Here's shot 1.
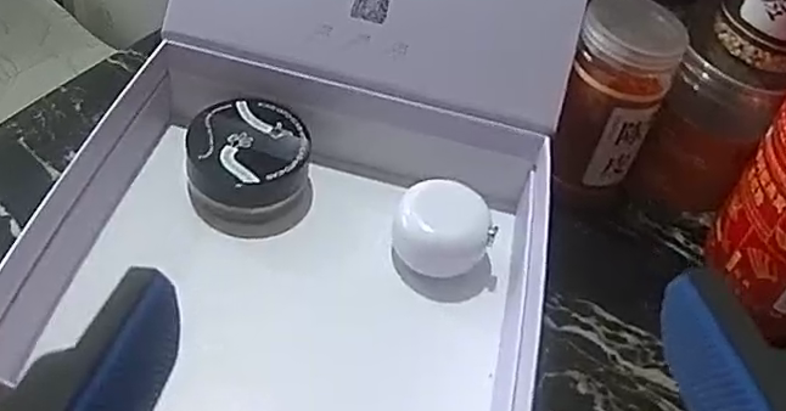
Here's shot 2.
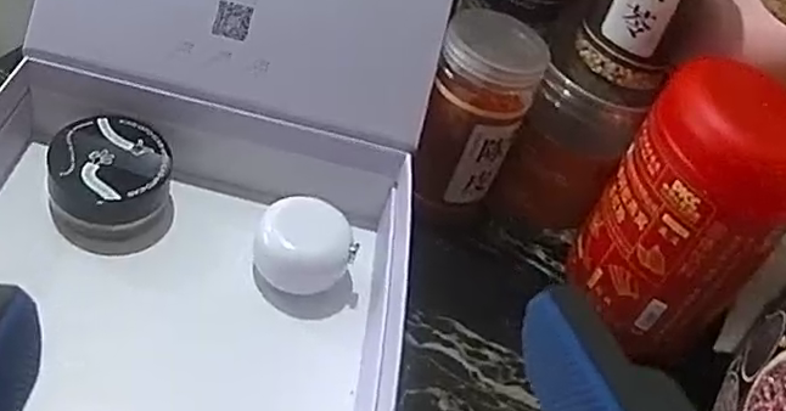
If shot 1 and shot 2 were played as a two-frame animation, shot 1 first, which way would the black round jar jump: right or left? left
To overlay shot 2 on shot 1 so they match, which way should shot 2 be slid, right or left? right
